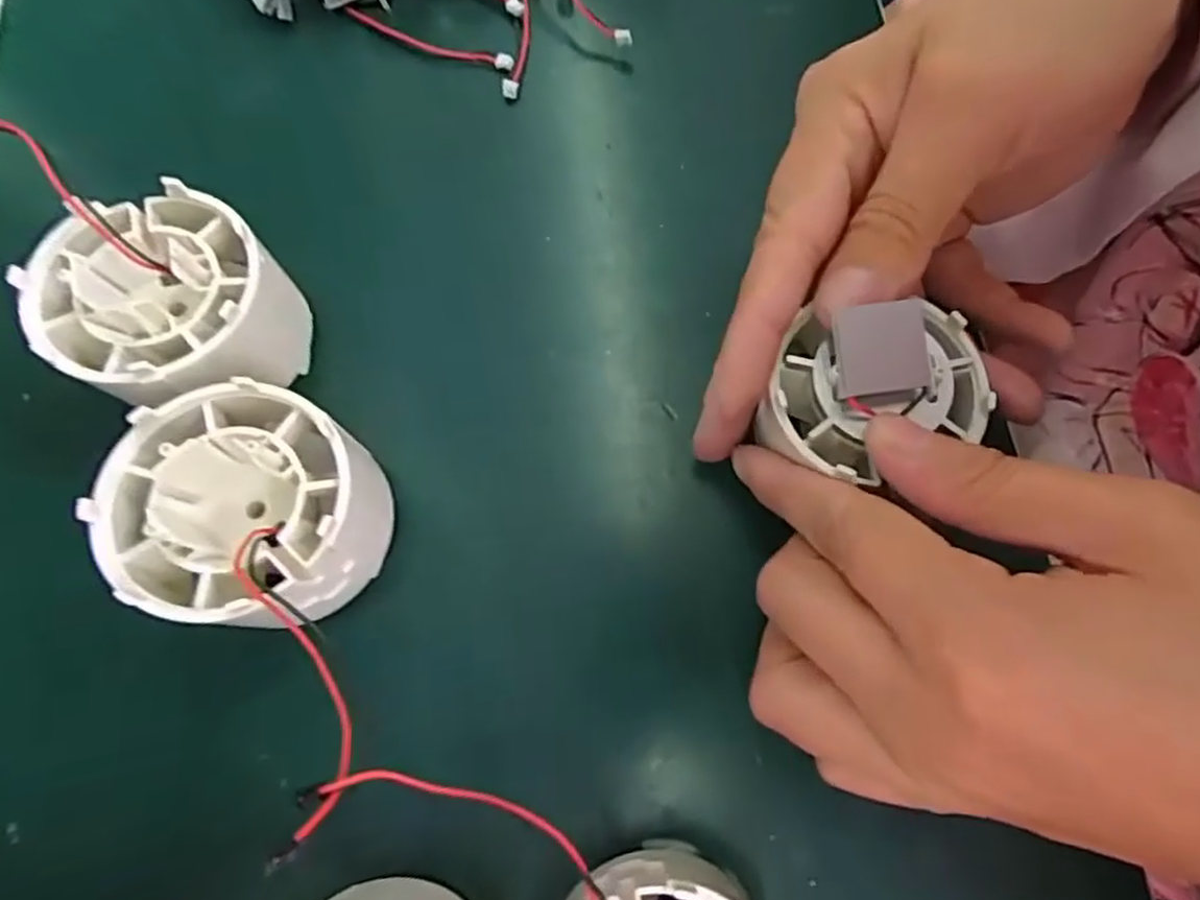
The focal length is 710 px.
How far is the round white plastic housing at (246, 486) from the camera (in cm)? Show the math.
Edge pixels: (76, 504), (394, 504)
Real size ≈ 7.6 cm
Size in the image = 394 - 76 = 318 px
Distance = focal length · real size / size in the image = 710 · 7.6 / 318 = 17.0 cm
